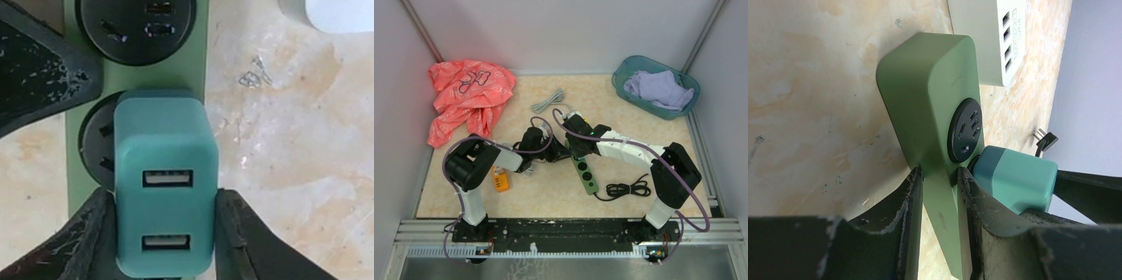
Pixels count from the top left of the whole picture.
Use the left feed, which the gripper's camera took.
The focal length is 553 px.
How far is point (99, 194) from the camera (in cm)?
13.0
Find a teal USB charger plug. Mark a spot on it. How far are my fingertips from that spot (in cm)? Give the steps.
Where the fingertips would meet: at (171, 195), depth ≈ 14.9 cm
Teal USB charger plug: at (162, 180), depth ≈ 13.7 cm
Ahead = object depth - fingertip depth = 13.7 - 14.9 = -1.2 cm
Right of the fingertips ≈ -0.2 cm
Down from the fingertips ≈ -0.5 cm
Straight-line distance = √(ahead² + right² + down²) = √((-1.2)² + (-0.2)² + (-0.5)²) = 1.3 cm
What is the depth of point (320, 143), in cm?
22.0
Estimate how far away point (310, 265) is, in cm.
9.2
